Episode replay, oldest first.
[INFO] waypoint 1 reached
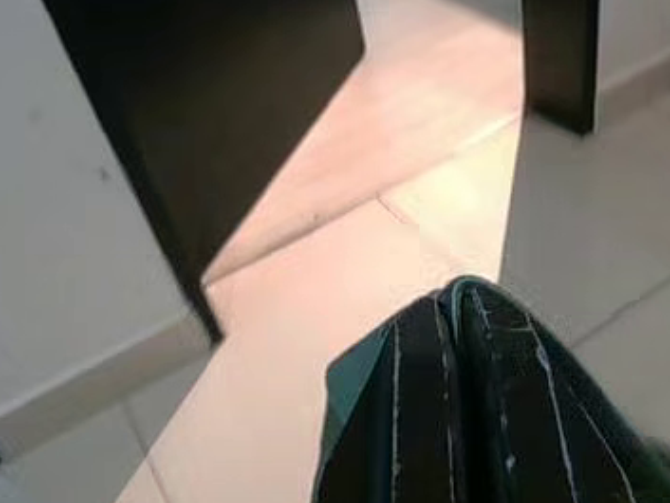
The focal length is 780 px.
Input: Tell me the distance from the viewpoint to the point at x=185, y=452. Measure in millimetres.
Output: 1020 mm
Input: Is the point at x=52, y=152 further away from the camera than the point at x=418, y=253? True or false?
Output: false
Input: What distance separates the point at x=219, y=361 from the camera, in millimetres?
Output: 1109 mm
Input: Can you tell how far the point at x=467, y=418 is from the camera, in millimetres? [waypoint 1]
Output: 83 mm
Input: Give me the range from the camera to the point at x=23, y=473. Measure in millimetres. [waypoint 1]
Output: 1049 mm
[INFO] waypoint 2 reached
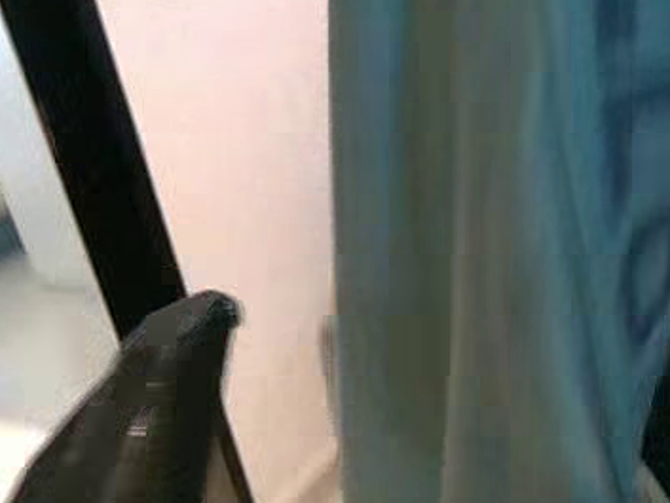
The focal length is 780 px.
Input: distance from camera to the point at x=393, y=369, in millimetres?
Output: 99 mm
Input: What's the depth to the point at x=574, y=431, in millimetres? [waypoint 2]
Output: 76 mm
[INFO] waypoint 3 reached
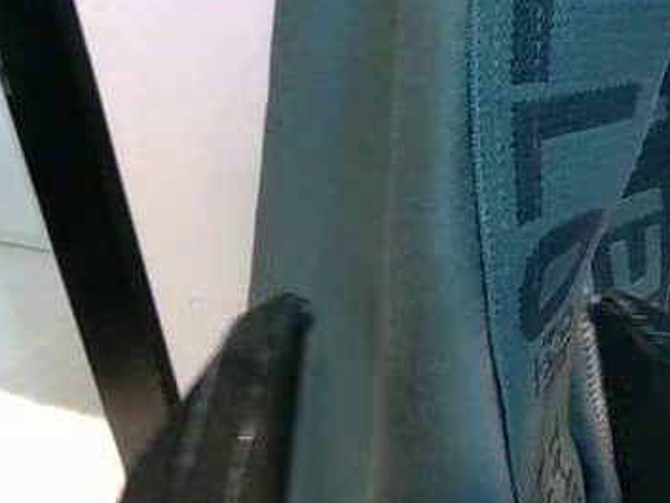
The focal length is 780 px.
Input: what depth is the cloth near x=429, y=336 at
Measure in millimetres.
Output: 94 mm
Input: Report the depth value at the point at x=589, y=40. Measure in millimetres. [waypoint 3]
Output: 90 mm
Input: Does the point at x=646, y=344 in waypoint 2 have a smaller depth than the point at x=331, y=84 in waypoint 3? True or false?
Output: true
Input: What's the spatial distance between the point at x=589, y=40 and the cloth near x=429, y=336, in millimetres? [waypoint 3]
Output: 41 mm
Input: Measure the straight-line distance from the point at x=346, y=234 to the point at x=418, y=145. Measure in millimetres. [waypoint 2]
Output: 18 mm
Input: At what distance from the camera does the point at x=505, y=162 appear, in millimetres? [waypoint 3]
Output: 89 mm
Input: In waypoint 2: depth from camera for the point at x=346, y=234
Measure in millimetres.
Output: 104 mm
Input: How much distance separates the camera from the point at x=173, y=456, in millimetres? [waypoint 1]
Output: 1019 mm
